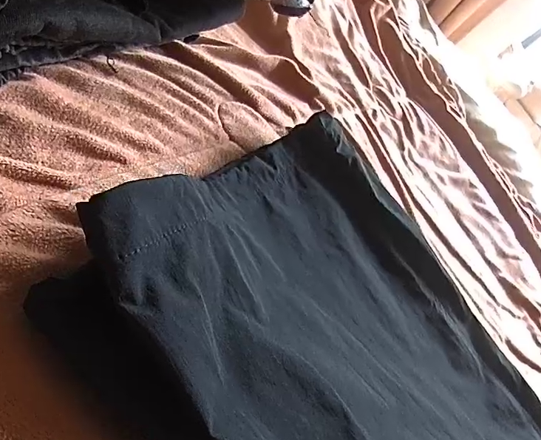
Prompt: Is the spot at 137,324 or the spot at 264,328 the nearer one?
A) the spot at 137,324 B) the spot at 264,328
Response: A) the spot at 137,324

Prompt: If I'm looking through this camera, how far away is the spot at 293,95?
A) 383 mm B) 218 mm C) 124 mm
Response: A) 383 mm

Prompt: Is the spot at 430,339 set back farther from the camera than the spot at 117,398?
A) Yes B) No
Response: A) Yes

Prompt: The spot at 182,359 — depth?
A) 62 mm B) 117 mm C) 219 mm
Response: B) 117 mm

